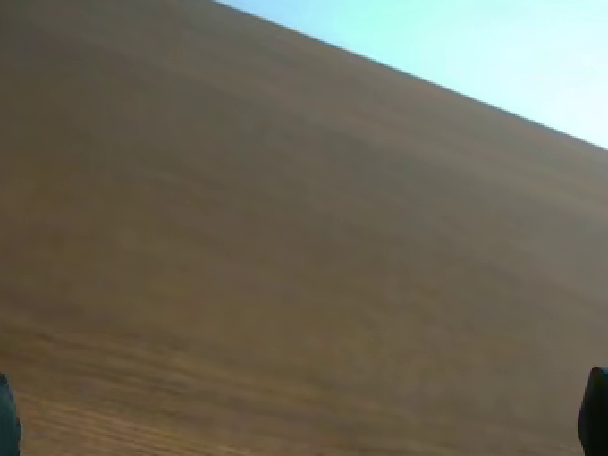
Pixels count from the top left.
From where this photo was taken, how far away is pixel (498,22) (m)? around 0.550 meters
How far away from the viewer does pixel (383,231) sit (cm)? around 39.9 centimeters
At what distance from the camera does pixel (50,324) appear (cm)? around 26.6 centimeters
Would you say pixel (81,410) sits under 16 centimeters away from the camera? no
